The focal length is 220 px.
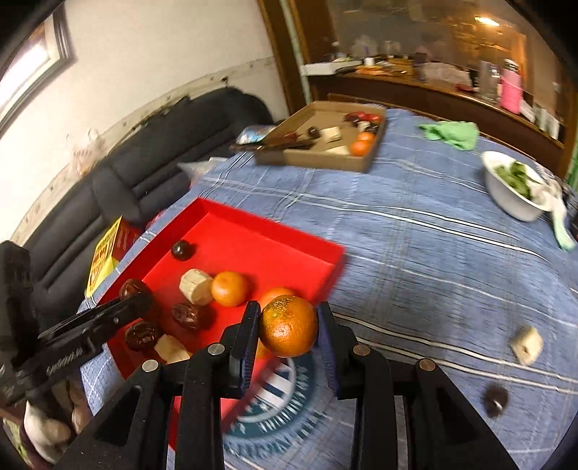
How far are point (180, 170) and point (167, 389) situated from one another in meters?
1.129

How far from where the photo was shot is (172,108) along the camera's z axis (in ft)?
3.044

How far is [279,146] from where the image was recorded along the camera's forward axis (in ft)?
1.095

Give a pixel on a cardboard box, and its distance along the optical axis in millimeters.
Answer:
(368, 159), 313 millimeters

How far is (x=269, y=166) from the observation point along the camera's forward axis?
14.73 inches

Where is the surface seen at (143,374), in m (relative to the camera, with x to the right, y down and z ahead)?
(-0.051, 0.045, 0.058)

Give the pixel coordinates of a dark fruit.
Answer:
(495,397)

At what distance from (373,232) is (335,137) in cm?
25.1

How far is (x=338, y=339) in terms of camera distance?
0.085 metres

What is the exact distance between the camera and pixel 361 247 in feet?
0.764

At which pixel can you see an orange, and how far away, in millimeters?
(288, 325), 102 millimeters

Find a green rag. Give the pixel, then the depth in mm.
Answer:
(451, 131), 335 mm

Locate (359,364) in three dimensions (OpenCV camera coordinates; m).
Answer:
(0.027, 0.042, 0.070)

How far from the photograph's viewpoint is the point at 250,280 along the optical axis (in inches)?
9.29

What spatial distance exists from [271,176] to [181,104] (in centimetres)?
104.3

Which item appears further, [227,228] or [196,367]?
[227,228]

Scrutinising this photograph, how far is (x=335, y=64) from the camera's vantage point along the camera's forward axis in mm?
708

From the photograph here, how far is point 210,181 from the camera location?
39.1 centimetres

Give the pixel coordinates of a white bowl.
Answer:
(506, 202)

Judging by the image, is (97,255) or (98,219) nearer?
(97,255)

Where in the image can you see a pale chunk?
(526, 344)

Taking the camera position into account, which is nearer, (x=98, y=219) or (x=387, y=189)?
(x=387, y=189)

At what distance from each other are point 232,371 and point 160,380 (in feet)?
0.091
